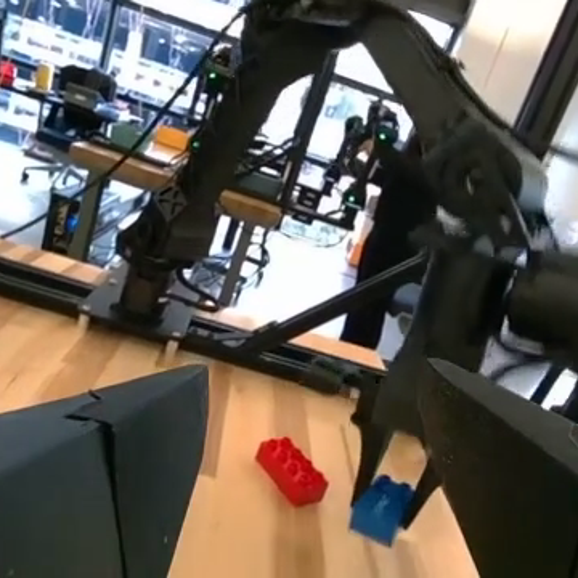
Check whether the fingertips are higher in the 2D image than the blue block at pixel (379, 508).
Yes.
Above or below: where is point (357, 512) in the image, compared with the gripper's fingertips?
Point (357, 512) appears below the gripper's fingertips in the image.
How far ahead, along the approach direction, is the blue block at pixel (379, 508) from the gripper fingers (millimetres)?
204 millimetres or so.
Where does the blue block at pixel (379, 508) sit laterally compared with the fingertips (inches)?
Should be 2.8 inches right.
